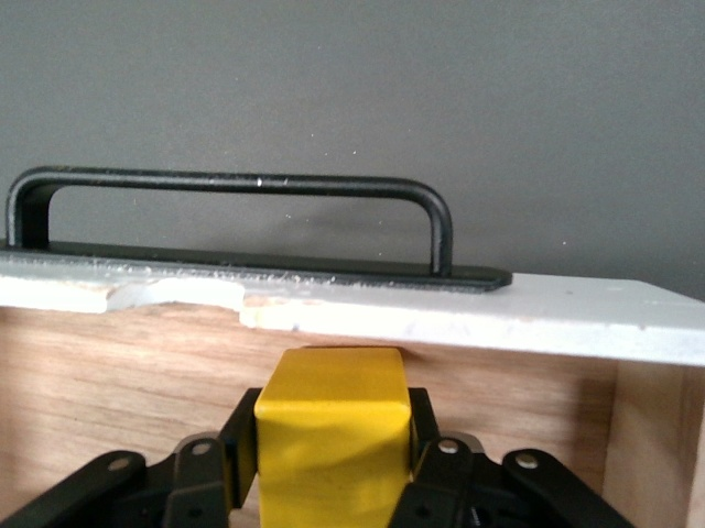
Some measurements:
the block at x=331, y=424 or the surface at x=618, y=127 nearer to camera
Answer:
The block at x=331, y=424
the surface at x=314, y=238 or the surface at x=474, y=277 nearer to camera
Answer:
The surface at x=474, y=277
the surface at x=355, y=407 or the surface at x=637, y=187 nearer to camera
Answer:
The surface at x=355, y=407
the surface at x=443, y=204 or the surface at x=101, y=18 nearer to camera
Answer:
The surface at x=443, y=204
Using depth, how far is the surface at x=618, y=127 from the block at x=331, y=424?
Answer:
About 10.1 inches
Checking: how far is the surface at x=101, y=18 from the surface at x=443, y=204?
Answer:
About 11.4 inches
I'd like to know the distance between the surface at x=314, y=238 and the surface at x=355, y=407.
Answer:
About 7.0 inches
